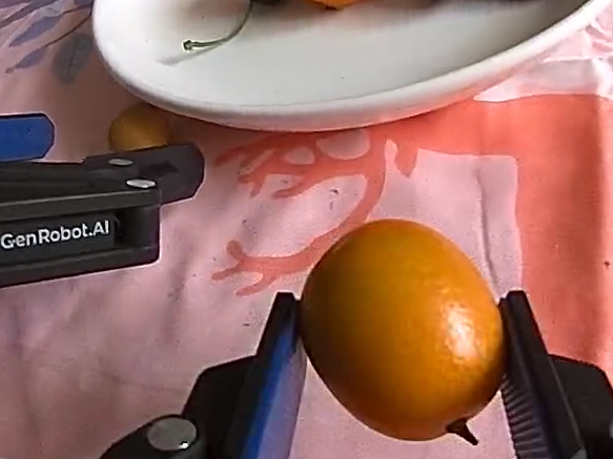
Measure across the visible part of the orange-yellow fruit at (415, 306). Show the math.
Physical size ~ 3.6 cm
Opposite edges: (360, 423), (449, 238)
Size in the image = sqrt((449 - 360)**2 + (423 - 238)**2) = 205 px
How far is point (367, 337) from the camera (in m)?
0.10
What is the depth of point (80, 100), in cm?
27.7
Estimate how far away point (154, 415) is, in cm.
16.9
